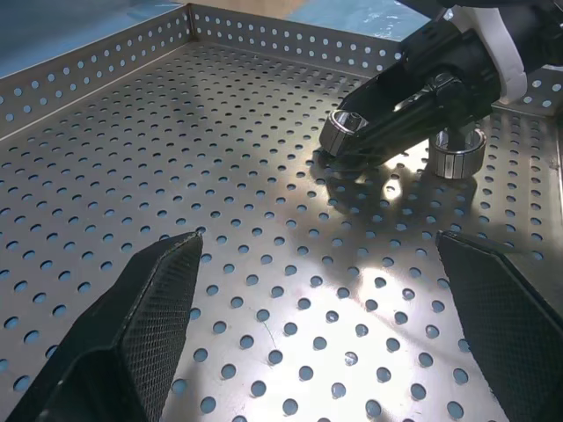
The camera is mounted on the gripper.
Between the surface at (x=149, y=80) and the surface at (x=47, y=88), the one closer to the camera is the surface at (x=47, y=88).
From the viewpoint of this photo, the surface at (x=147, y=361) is 6.6 cm away.
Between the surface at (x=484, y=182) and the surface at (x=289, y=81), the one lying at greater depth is the surface at (x=289, y=81).
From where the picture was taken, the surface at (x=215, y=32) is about 39.2 cm away.
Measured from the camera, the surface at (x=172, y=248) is 8.5 cm away.
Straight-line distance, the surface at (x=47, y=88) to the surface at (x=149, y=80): 8.9 cm.
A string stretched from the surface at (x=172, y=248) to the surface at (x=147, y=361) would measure 2.7 cm.
